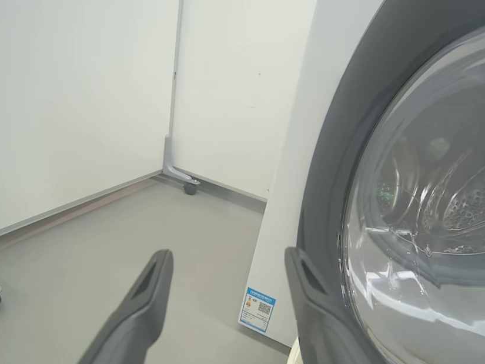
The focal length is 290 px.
Prompt: I need the width of the blue label sticker. Answer in cm.
Response: around 6.0 cm

